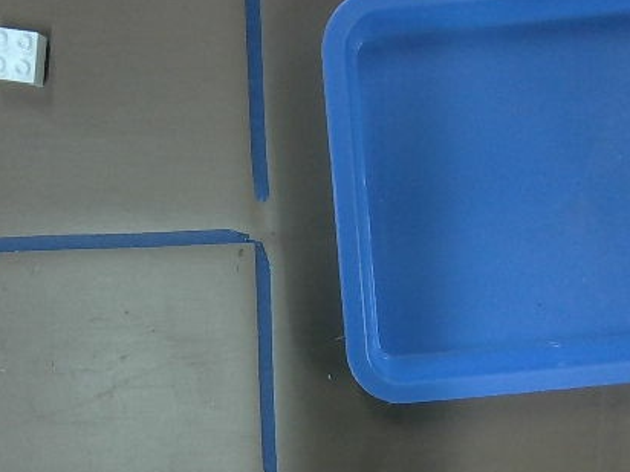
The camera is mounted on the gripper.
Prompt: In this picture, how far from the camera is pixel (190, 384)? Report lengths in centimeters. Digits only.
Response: 49.8

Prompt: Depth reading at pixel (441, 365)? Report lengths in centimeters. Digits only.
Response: 49.2

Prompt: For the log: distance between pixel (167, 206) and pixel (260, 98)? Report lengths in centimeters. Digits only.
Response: 9.8

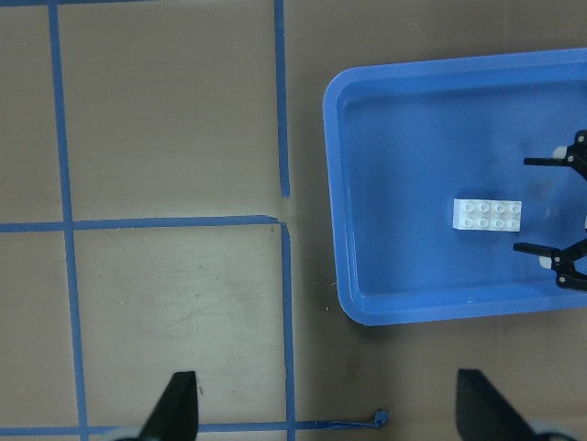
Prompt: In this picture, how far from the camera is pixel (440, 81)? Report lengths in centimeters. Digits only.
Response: 44.3

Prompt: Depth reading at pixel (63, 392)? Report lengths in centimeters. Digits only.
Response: 49.4

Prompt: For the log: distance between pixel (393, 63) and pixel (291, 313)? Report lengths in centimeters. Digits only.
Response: 29.7

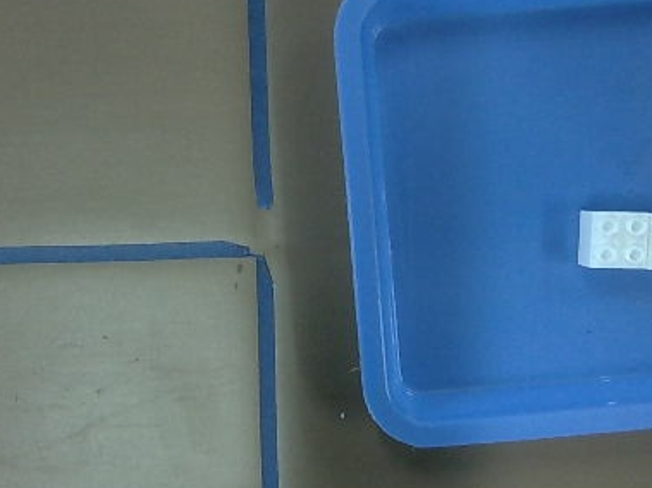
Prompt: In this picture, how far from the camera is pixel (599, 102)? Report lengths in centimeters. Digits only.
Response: 47.1

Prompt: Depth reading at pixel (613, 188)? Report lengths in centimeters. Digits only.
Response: 47.6

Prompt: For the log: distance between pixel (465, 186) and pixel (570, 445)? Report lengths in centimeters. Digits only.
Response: 17.1

